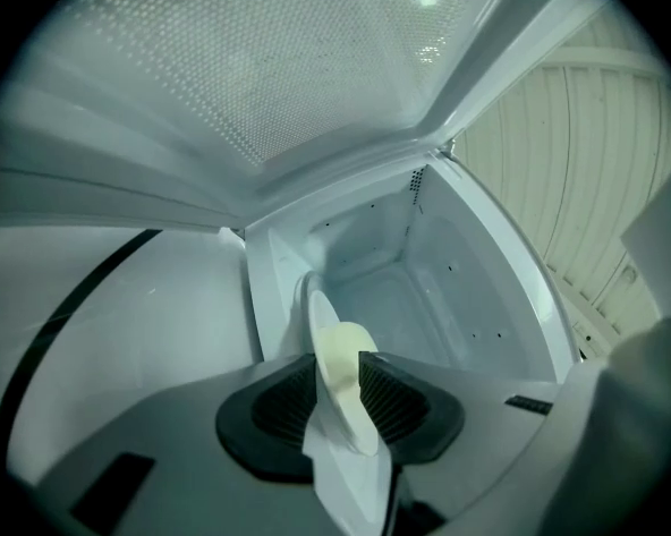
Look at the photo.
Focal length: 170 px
Prompt: I'd like the distance from the camera to point (280, 333).
Options: 25.2cm | 3.2cm | 12.7cm | 6.4cm
Response: 12.7cm

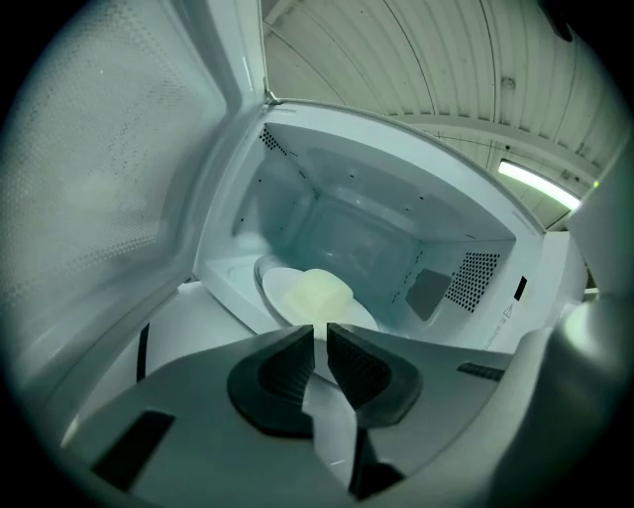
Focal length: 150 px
Prompt: I'd like the distance from the camera to point (408, 260).
Options: 19.0cm | 31.5cm
Response: 31.5cm

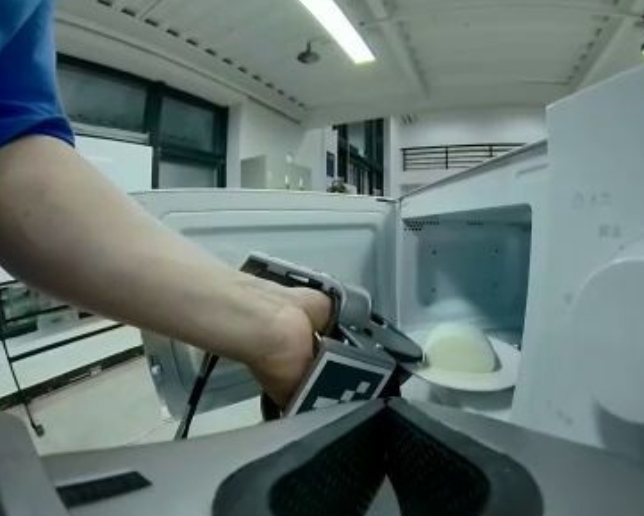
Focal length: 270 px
Prompt: I'd like the distance from the camera to point (521, 95).
Options: 140.8cm | 241.4cm | 709.5cm | 413.9cm
Response: 241.4cm

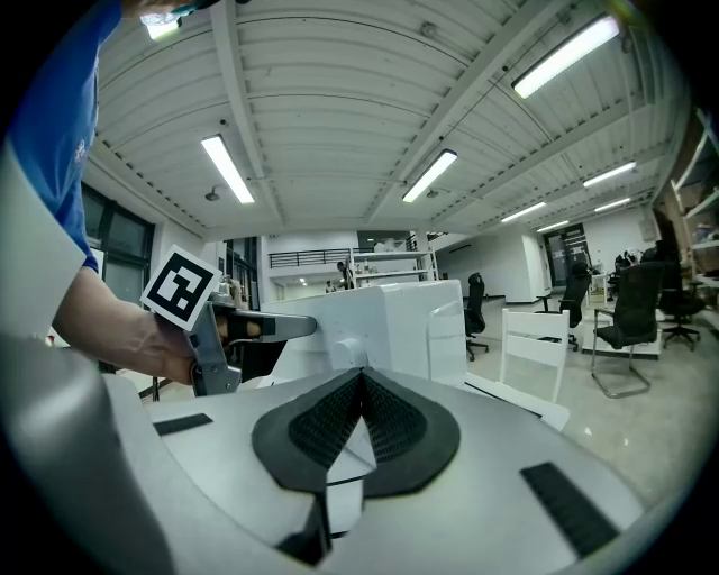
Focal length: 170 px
Prompt: I'd like the distance from the camera to point (469, 209).
Options: 165.3cm | 352.1cm
Response: 352.1cm

